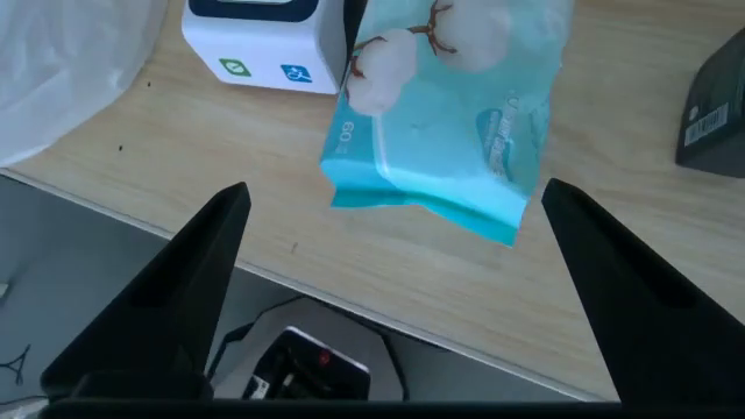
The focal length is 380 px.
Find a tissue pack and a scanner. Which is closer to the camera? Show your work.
Tissue pack: at (448, 116), depth ≈ 17.7 cm
Scanner: at (262, 42), depth ≈ 21.9 cm
Depths: 17.7 < 21.9
Closer: tissue pack
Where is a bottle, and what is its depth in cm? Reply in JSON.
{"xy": [716, 111], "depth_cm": 18.8}
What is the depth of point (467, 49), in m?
0.18
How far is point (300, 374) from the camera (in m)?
0.86
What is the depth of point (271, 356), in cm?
88.3
